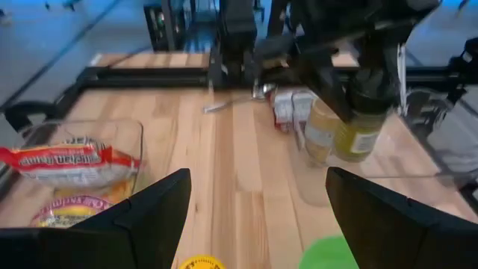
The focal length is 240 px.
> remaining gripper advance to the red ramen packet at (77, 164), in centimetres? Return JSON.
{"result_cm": 17.0}
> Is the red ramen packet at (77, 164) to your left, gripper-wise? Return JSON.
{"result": true}
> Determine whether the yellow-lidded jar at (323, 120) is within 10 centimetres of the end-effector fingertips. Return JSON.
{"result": false}
